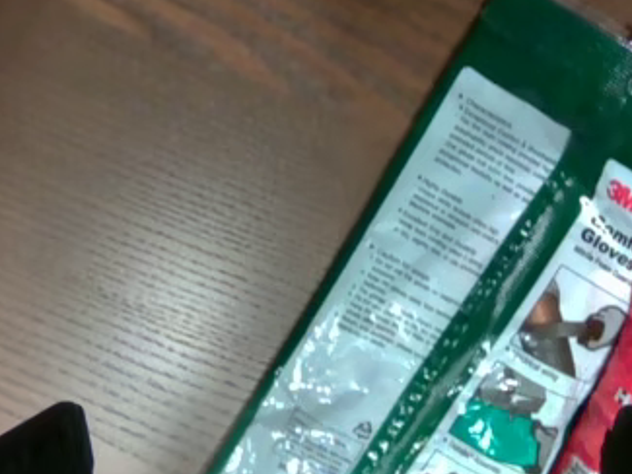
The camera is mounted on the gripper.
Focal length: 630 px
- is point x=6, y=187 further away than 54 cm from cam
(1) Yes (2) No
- 2
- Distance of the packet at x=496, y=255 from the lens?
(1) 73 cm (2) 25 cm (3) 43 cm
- 2
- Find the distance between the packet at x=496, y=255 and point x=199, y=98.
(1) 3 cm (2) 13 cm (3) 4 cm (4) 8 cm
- 2
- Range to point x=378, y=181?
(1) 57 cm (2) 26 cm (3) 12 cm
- 2
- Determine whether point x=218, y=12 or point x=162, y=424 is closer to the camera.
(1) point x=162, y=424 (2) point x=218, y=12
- 2
